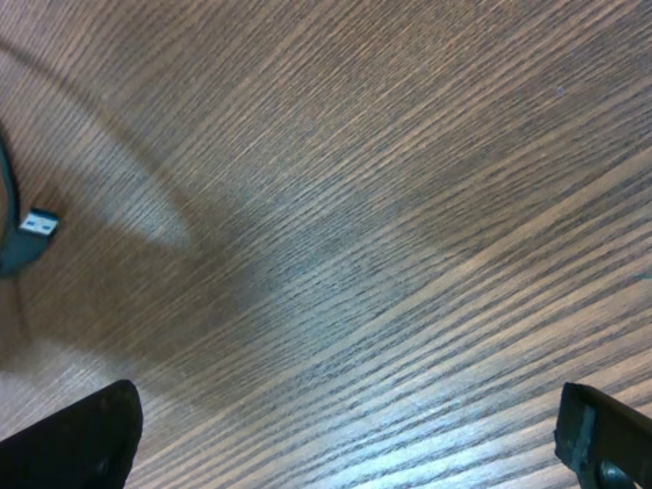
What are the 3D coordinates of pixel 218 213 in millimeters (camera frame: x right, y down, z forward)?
(-41, -12, 173)

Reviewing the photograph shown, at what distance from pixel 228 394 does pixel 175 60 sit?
13.6 cm

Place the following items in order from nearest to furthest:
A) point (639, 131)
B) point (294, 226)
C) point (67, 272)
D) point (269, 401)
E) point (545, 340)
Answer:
point (639, 131) < point (545, 340) < point (294, 226) < point (269, 401) < point (67, 272)

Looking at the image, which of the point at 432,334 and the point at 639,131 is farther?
the point at 432,334

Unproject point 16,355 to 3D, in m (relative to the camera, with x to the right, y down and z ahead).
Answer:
(-0.167, 0.060, 0.248)

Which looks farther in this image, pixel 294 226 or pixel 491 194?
pixel 294 226

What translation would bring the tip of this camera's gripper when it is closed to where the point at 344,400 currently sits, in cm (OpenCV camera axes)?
(0.1, 2.6, 7.6)

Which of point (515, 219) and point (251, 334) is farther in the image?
point (251, 334)

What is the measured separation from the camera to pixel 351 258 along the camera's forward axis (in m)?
0.155

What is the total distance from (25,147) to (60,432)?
17.9 centimetres

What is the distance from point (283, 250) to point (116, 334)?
103 millimetres

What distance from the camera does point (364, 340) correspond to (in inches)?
6.33

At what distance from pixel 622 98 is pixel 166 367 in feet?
0.662

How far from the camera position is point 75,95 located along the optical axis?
18.8 cm

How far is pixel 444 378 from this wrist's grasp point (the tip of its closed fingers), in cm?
6.8

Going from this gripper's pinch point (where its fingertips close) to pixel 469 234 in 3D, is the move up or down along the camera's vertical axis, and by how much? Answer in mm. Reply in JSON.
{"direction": "up", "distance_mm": 38}

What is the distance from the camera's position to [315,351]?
6.71 inches

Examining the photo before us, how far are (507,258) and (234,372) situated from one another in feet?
0.397

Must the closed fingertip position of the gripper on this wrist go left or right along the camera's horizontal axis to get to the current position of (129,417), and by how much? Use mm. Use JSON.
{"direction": "left", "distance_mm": 47}

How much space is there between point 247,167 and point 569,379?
0.131 meters

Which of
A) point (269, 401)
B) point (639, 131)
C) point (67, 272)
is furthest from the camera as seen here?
point (67, 272)

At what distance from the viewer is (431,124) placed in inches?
5.26

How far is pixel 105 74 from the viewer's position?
17.9 centimetres

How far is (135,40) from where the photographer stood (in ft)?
0.556

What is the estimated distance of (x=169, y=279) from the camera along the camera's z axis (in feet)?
0.627

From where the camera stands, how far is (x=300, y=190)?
0.514 ft

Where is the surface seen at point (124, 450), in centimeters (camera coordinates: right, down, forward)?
(-4.0, 4.1, 9.1)
